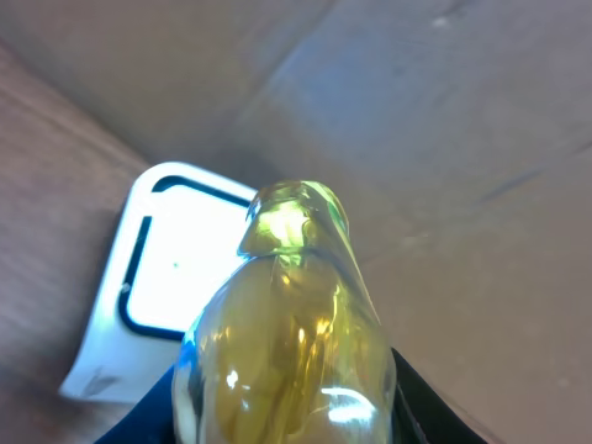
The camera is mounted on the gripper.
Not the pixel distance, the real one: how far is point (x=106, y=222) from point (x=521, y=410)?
~393 mm
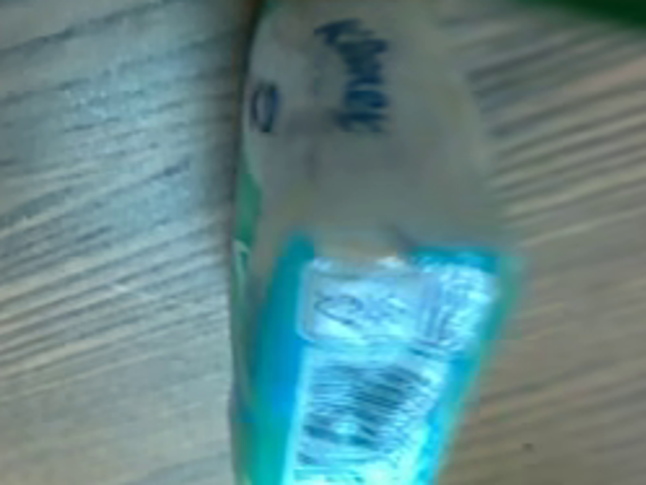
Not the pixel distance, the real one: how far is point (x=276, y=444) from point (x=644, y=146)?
~87 mm
